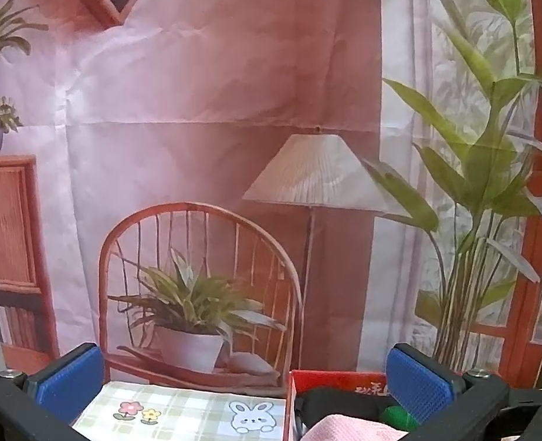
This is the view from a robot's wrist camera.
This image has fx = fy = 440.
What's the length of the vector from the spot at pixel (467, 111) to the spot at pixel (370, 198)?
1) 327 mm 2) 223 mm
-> 2
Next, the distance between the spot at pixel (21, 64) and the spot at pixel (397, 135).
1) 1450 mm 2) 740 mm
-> 2
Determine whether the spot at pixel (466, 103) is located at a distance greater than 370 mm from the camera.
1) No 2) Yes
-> 2
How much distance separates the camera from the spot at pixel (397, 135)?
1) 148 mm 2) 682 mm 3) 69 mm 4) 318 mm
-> 2
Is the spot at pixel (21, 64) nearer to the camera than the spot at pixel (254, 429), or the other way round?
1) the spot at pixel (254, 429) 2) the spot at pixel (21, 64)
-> 1
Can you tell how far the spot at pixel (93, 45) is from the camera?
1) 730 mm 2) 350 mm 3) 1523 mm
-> 1
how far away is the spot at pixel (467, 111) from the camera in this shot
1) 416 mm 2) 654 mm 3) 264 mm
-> 2
